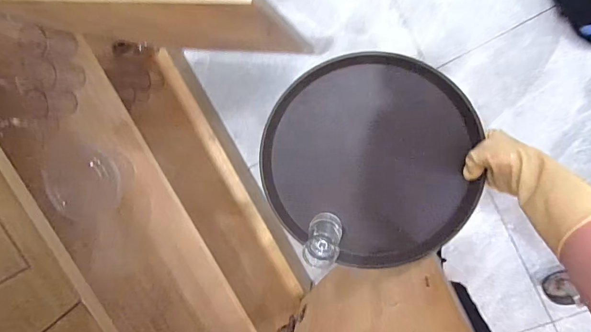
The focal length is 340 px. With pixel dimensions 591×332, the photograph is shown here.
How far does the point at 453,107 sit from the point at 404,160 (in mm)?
107

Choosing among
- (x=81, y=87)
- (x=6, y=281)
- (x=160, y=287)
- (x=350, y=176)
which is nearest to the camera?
(x=6, y=281)

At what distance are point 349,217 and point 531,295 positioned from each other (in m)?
0.739

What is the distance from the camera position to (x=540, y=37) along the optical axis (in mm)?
833

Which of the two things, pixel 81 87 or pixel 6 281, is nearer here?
pixel 6 281

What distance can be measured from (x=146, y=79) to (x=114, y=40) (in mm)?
109

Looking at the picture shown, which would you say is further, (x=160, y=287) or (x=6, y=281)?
(x=160, y=287)

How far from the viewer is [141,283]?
28.27 inches

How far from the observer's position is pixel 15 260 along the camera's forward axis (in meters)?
0.342

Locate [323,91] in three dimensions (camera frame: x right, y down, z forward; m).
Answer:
(0.044, -0.120, 0.550)

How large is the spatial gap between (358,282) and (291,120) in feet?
1.266

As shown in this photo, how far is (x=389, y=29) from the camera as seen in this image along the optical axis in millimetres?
867

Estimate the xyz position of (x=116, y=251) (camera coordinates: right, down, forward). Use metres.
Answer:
(-0.365, 0.174, 0.698)

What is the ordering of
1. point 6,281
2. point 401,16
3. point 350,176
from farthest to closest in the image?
point 401,16, point 350,176, point 6,281

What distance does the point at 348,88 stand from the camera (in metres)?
0.543

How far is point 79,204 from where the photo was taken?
0.627 m

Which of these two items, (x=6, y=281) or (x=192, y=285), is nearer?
(x=6, y=281)

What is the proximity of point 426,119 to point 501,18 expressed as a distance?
0.531 metres

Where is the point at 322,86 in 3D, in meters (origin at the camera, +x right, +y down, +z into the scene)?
(0.043, -0.127, 0.548)

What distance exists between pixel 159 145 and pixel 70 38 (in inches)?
13.87

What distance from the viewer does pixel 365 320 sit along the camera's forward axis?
0.598 metres

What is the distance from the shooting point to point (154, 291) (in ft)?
2.350

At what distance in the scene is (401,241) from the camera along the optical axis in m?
0.567
